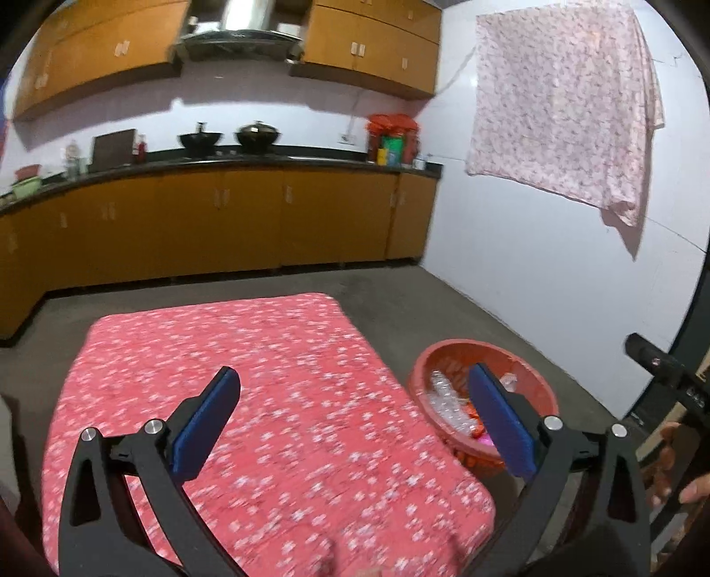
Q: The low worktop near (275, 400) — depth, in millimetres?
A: The range from the camera to the low worktop near (275, 400) is 328 millimetres.
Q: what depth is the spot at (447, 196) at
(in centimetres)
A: The range from the camera to the spot at (447, 196) is 185.8 centimetres.
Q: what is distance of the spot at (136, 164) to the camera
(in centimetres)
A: The camera is separated from the spot at (136, 164) by 133.2 centimetres.
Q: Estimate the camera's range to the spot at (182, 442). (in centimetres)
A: In this image, the depth of the spot at (182, 442) is roughly 6.0 centimetres.
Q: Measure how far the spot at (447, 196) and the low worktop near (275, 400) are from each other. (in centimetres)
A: The distance from the spot at (447, 196) to the low worktop near (275, 400) is 190.7 centimetres.
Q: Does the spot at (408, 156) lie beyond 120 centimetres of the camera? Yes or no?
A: yes
